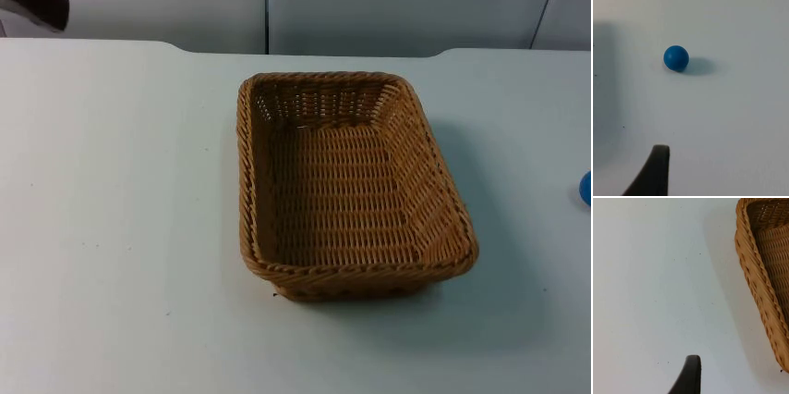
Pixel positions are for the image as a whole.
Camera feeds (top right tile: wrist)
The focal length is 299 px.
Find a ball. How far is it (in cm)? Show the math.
Position in the image: (676, 57)
Edge pixels: (664, 52), (687, 63)
Size in pixels = √((687 - 664)² + (63 - 52)²) = 25 px
Real size ≈ 4.4 cm
Distance = focal length · real size / size in pixels = 299 · 4.4 / 25 = 52.6 cm
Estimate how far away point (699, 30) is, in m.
0.59
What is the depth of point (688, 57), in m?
0.51
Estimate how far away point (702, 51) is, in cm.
55.6
